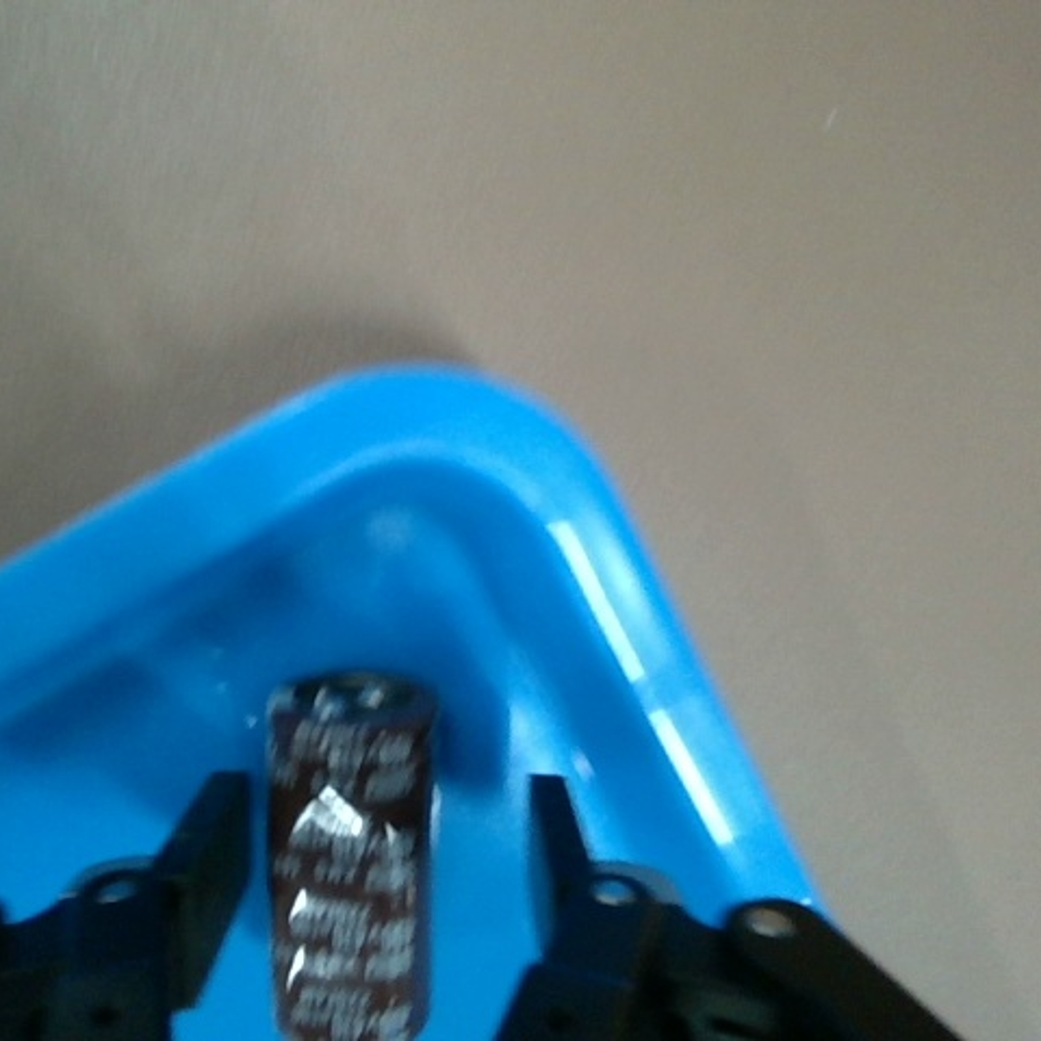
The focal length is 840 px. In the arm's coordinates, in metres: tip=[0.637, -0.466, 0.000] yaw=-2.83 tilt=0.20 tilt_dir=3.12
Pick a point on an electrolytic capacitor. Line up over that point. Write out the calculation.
Electrolytic capacitor: pixel (356, 846)
Where the gripper would land: (385, 847)
Offset right in the image ≈ -0.008 m
Offset up in the image ≈ 0.018 m
Image right, in the arm's axes = (cos(yaw), sin(yaw)) = (cos(-2.83), sin(-2.83)) = (-0.952, -0.307)
Image up, in the arm's axes = (-sin(yaw), cos(yaw)) = (0.307, -0.952)
Move = offset right · image right + offset up · image up = -0.008 · (-0.952, -0.307) + 0.018 · (0.307, -0.952) = (0.013, -0.015) m
Goal = tip + move = (0.637, -0.466) + (0.013, -0.015) = (0.650, -0.481) m
Distance to move = √(0.013² + (-0.015)²) = 0.01985 m
Lined up to begin with (within 0.02 m)? 0.01985 < 0.02, so yes
